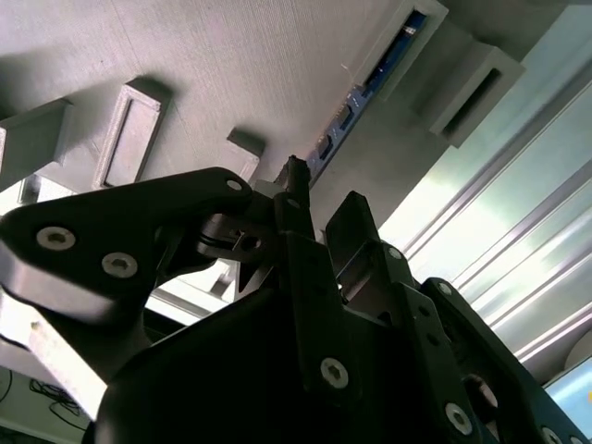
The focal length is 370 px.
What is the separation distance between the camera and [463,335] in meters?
0.103

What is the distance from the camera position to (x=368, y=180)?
0.180 meters

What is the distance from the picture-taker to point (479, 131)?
16.9 cm

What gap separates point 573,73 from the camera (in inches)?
6.10

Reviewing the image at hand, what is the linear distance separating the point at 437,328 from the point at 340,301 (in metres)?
0.026

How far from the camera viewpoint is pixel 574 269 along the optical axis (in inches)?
8.13

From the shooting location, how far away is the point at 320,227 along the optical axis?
19.6 centimetres

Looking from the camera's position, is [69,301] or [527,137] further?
[527,137]

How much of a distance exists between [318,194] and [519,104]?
0.326 feet

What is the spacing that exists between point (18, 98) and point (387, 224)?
190 millimetres

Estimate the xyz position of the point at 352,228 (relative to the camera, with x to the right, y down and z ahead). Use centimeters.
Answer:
(2.2, 0.3, 13.7)

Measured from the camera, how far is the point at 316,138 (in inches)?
6.68

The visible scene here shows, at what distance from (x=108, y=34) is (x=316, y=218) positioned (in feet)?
0.409

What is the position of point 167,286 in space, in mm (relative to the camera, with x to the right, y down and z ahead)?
(-81, 43, 233)

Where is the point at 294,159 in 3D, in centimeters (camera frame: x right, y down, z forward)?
(0.0, -2.4, 14.3)

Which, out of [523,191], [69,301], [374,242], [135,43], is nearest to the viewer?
[69,301]

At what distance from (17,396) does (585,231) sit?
7.074ft

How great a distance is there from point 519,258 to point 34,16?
0.861 ft

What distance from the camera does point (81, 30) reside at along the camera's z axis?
0.494ft

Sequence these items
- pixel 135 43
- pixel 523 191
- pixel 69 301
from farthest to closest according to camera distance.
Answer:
1. pixel 523 191
2. pixel 135 43
3. pixel 69 301

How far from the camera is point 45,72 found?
0.161m

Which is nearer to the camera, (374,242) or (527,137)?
(374,242)

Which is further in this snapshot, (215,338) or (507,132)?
(507,132)
